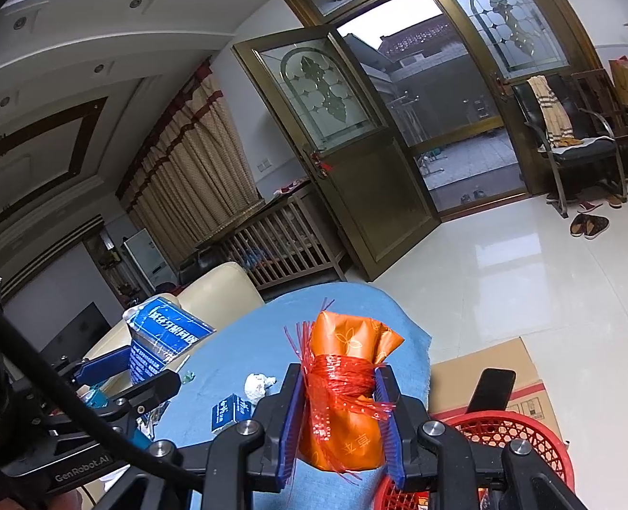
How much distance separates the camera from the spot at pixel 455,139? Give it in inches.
It's roughly 93.3 in from the lens.
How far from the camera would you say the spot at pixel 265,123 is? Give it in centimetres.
Somewhere near 283.0 cm.
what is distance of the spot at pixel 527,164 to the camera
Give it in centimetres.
Its depth is about 200.0 cm.
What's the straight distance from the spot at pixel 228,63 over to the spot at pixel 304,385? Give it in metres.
It's about 3.401 m.
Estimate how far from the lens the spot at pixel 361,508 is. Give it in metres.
Roughly 0.251 m.
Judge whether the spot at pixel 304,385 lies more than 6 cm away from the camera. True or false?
True.
